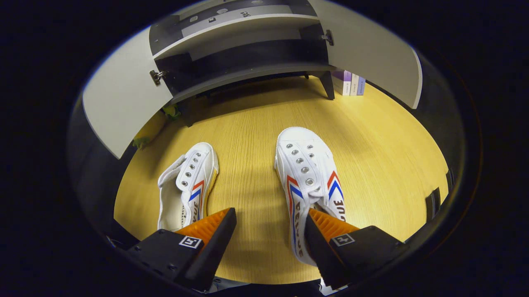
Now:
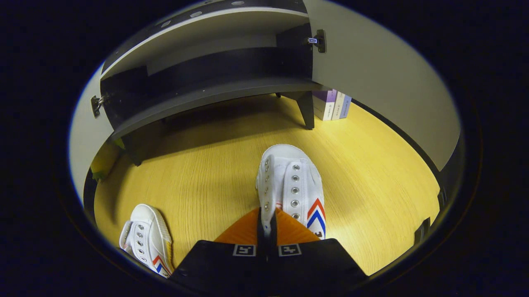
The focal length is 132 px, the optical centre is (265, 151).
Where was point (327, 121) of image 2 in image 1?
[346, 96]
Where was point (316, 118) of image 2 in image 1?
[336, 92]
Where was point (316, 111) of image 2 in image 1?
[336, 87]
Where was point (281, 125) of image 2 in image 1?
[308, 96]
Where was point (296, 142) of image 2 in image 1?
[321, 108]
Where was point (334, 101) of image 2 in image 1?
[350, 80]
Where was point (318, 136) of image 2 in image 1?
[339, 106]
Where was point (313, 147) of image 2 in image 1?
[335, 113]
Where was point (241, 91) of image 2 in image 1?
[280, 69]
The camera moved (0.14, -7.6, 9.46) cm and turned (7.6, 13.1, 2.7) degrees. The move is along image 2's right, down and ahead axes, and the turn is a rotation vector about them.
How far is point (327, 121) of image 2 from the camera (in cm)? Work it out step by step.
Match in image 1: (346, 96)
Lens distortion: too large to triangulate
Depth by eye ~ 32.2 cm
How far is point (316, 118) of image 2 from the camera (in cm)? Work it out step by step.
Match in image 1: (336, 92)
Lens distortion: too large to triangulate
Depth by eye ~ 33.5 cm
